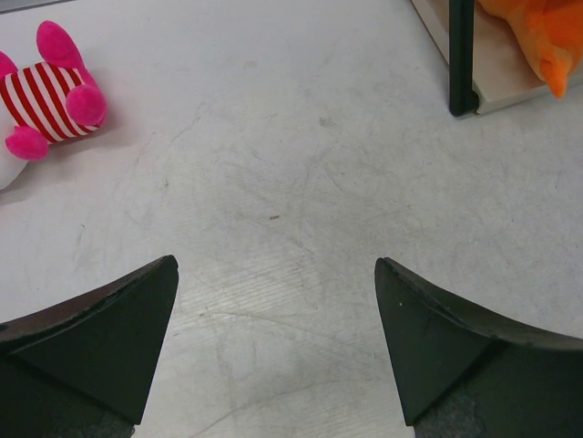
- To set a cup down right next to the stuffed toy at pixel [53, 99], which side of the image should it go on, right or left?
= left
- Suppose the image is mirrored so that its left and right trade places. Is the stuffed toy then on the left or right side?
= right
